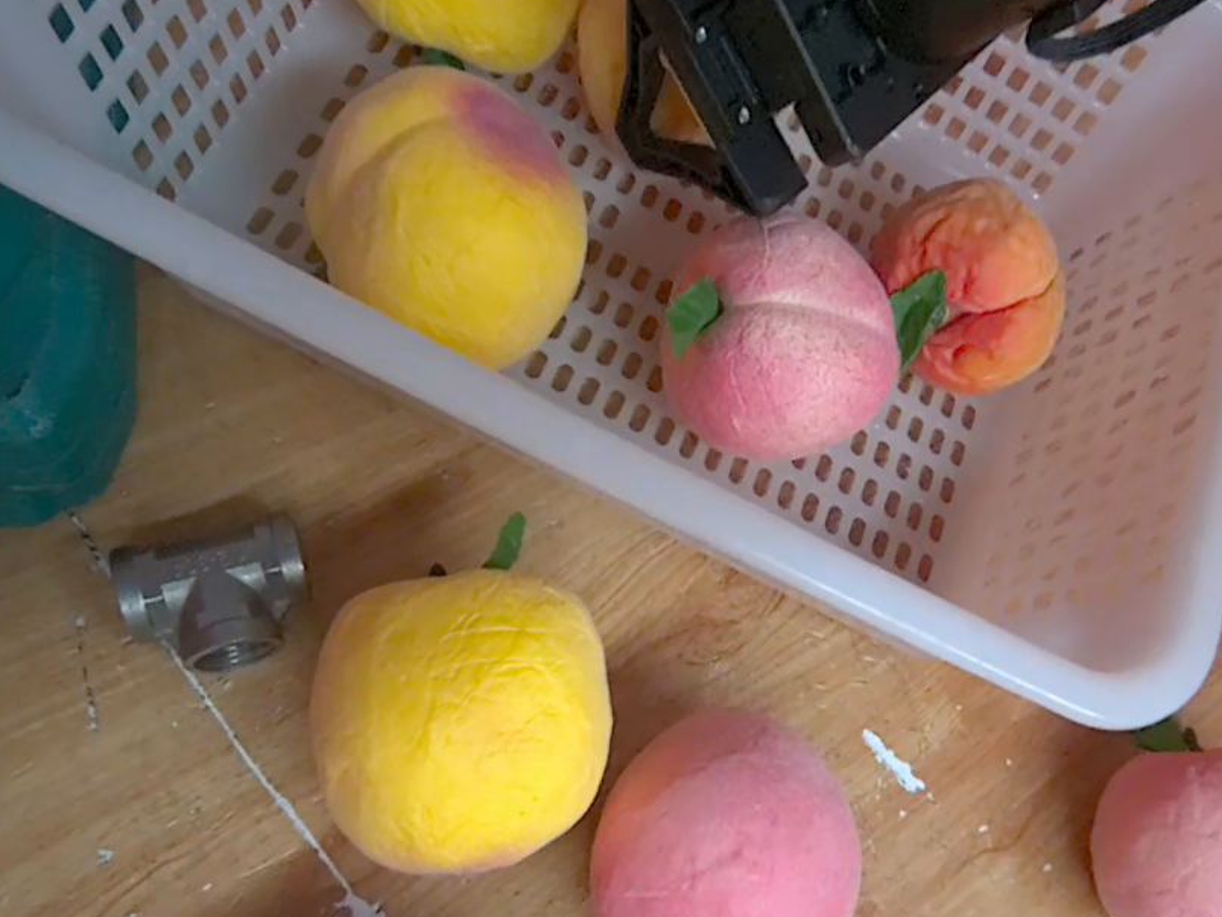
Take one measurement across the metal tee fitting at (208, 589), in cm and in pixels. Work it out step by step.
Physical size ≈ 3.6 cm
Edges: (199, 539), (225, 673)
Apparent size = √((225 − 199)² + (673 − 539)²) = 136 px
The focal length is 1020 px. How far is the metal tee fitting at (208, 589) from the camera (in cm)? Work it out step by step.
Depth = focal length × physical size ÷ apparent size = 1020 × 3.6 ÷ 136 = 27.0 cm
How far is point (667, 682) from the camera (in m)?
0.344
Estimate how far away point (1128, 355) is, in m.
0.360
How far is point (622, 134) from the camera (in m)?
0.303
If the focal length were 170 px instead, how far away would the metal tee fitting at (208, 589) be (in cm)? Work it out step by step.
Depth = focal length × physical size ÷ apparent size = 170 × 3.6 ÷ 136 = 4.5 cm
